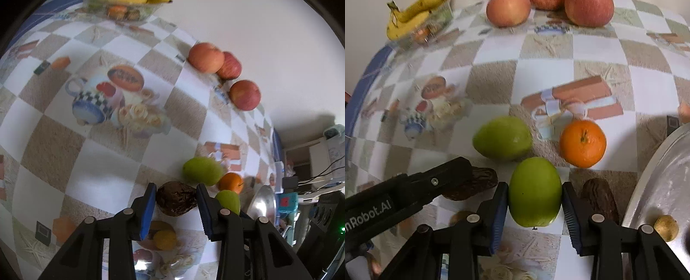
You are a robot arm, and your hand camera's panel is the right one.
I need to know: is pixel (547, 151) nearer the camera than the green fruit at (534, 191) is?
No
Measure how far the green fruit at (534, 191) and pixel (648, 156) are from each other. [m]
Approximately 0.117 m
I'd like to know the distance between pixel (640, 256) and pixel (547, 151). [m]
Approximately 0.119 m
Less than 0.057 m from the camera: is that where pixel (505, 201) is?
No
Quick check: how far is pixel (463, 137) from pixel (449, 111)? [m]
Approximately 0.044 m
